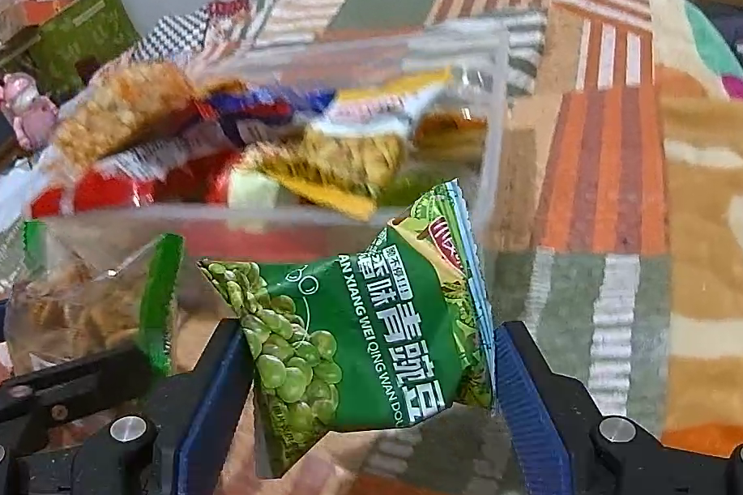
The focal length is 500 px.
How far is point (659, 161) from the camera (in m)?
0.24
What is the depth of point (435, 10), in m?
0.48
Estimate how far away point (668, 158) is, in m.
0.24
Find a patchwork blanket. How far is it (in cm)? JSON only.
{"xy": [686, 259], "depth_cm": 19.4}
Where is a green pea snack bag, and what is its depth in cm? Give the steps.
Pixel: (375, 339)
Endpoints: (255, 363), (485, 290)
Apparent size = sqrt((485 - 255)^2 + (363 - 290)^2) = 241 px
Physical size: about 5.5 cm
Distance from the camera = focal length * physical size / apparent size = 500 * 5.5 / 241 = 11.4 cm
